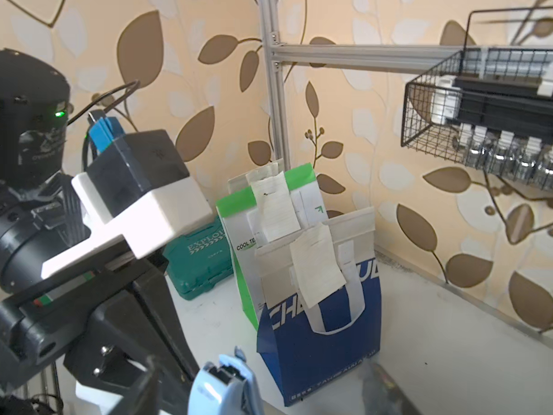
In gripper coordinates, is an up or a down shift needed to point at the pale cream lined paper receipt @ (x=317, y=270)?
Down
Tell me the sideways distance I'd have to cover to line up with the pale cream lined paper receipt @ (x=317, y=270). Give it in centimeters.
Right 8 cm
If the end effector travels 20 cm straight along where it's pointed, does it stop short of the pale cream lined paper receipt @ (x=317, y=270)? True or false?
True
